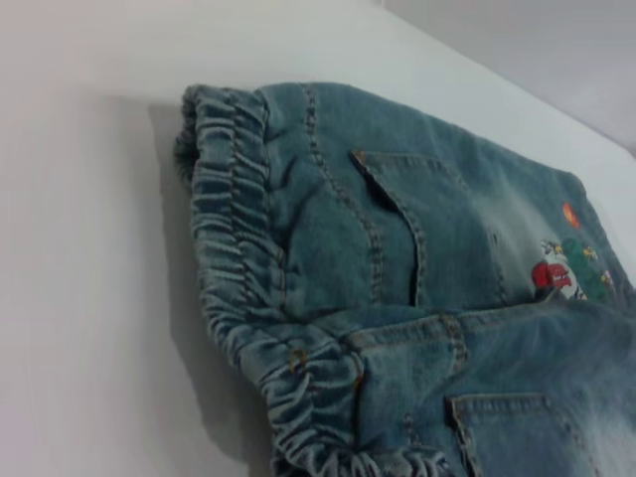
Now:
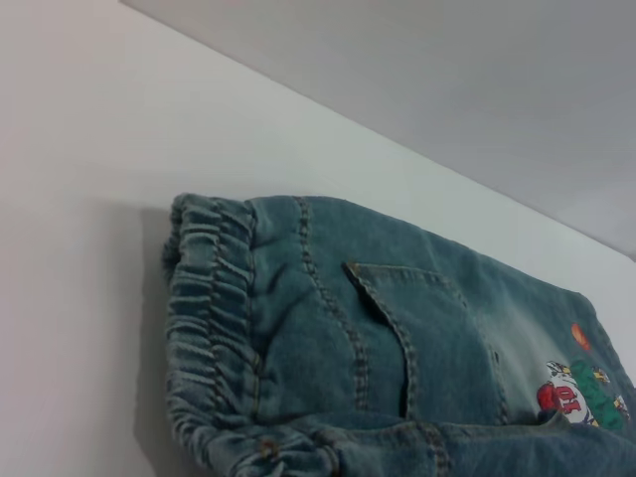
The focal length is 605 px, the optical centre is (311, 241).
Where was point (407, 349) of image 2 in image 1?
[417, 234]
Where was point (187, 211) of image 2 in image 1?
[201, 104]
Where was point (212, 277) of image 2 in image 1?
[231, 173]
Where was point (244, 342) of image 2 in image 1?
[267, 237]
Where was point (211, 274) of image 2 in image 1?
[230, 170]
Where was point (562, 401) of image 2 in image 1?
[555, 278]
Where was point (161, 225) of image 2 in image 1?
[171, 118]
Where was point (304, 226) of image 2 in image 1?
[311, 115]
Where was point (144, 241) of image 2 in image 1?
[154, 137]
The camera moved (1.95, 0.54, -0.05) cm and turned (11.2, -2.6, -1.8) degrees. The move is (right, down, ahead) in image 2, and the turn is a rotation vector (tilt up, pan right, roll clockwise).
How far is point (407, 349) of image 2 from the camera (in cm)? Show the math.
Same point in image 1: (417, 234)
Lens distortion: small
Corrected for the turn = (417, 234) rotated by (-11.2, 2.6, 1.8) degrees = (446, 358)
Disparity in x = 446 - 407 = 39 px
Pixels from centre = 446 - 311 = 135 px
Depth = (focal length * move right - pixels from centre * move ahead) / disparity = (605 * 1.95 - 135 * (-0.05)) / 39 = (1179.75 - (-6.75)) / 39 = 1186.5 / 39 = 30.4 cm
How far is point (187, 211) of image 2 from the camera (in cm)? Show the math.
Same point in image 1: (201, 104)
Lens distortion: small
Corrected for the turn = (201, 104) rotated by (-11.2, 2.6, 1.8) degrees = (234, 222)
Disparity in x = 234 - 187 = 47 px
Pixels from centre = 234 - 311 = -77 px
Depth = (focal length * move right - pixels from centre * move ahead) / disparity = (605 * 1.95 - (-77) * (-0.05)) / 47 = (1179.75 - 3.85) / 47 = 1175.9 / 47 = 25.0 cm
